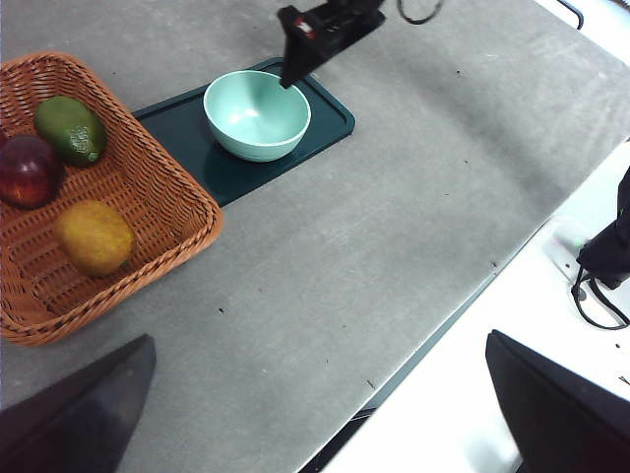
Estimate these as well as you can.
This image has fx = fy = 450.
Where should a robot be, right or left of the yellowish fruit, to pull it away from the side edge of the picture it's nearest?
Right

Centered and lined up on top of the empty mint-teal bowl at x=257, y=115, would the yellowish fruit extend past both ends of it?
No

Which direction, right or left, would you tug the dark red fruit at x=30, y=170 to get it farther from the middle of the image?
Left

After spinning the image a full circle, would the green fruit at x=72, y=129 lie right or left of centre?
Left

